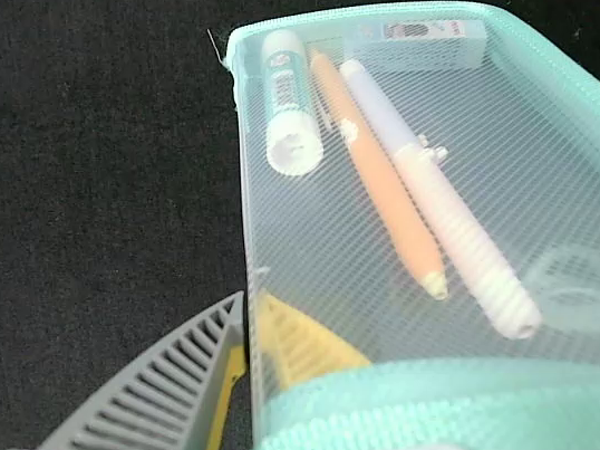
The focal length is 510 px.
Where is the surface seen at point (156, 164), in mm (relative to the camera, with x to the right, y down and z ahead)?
(-62, -26, 216)

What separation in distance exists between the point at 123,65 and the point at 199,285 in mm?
99

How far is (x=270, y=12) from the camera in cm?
20.3

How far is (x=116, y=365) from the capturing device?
23.8 centimetres

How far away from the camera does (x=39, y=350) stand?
23.6cm

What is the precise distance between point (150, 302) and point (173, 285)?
0.014m

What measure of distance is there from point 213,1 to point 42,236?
125 millimetres

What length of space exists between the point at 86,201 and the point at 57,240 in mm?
23

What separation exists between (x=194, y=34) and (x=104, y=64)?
0.129 ft

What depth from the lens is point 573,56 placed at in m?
0.211

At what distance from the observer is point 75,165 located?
21.6 centimetres

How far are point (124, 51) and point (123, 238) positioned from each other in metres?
0.079

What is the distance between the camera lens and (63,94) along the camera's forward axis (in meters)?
0.208

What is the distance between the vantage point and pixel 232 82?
0.209 m

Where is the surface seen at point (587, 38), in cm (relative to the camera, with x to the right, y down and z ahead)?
(11.4, -7.4, 20.8)

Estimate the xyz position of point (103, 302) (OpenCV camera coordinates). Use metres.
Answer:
(-0.091, 0.036, 0.231)

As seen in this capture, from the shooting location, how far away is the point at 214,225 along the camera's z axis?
8.78 inches

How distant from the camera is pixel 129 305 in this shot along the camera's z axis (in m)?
0.231
